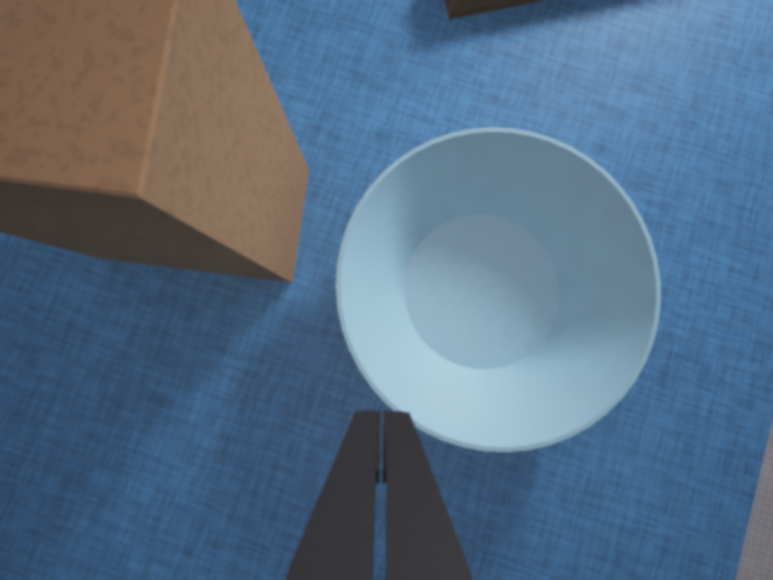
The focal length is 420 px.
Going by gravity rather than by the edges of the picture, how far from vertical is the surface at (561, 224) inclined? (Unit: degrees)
45 deg

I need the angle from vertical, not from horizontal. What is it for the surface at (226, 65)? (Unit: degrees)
0 deg

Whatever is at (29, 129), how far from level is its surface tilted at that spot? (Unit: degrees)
0 deg

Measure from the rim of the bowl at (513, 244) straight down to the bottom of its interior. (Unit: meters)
0.035 meters

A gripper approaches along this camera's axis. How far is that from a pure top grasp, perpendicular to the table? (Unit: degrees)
6 deg

